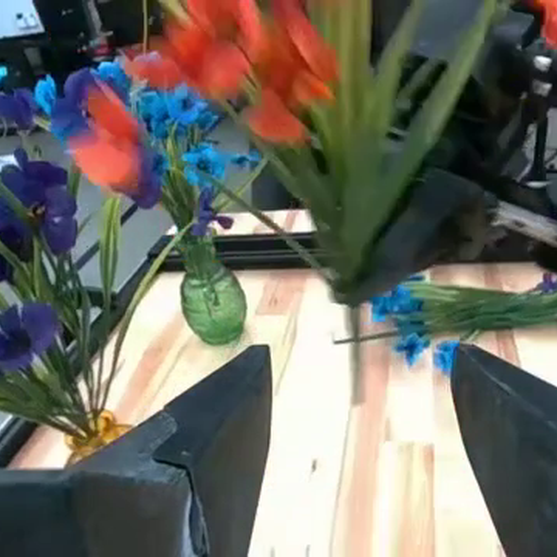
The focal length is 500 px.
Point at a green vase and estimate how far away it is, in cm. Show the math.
Position in the image: (212, 296)
Edge pixels: (182, 291), (241, 289)
Apparent span = √((241 - 182)² + (291 - 289)²) = 59 px
True span ≈ 6.6 cm
Distance from the camera = focal length · true span / apparent span = 500 · 6.6 / 59 = 55.9 cm
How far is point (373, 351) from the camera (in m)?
0.552
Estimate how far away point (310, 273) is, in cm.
70.8
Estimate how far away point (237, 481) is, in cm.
7.8
